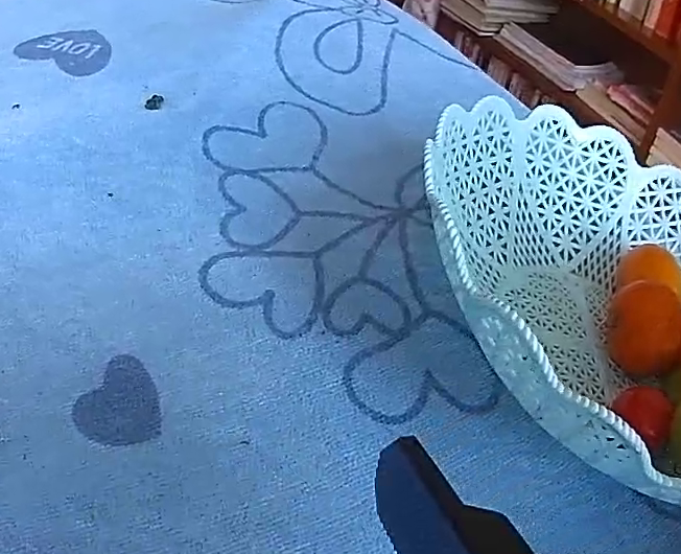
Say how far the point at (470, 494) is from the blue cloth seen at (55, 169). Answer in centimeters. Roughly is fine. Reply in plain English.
Straight-line distance, the point at (470, 494) to the blue cloth seen at (55, 169): 23 cm.
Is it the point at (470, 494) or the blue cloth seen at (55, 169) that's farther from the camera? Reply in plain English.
Ranking the point at (470, 494) and the blue cloth seen at (55, 169) by depth, the farther comes out as the blue cloth seen at (55, 169).
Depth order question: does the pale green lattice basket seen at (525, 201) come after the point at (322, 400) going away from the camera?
yes
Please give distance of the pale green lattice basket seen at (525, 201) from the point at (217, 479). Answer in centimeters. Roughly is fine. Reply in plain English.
In the real scene, the pale green lattice basket seen at (525, 201) and the point at (217, 479) are separated by 20 cm, point to point.
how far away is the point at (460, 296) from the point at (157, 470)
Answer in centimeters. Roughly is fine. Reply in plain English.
Straight-line distance, the point at (157, 470) to the point at (460, 296): 11 cm.
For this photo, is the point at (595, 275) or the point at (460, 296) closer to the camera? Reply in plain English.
For the point at (595, 275) versus the point at (460, 296), closer to the camera is the point at (460, 296).
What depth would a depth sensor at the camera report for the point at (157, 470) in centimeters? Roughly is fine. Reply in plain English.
The point at (157, 470) sits 19 cm from the camera.
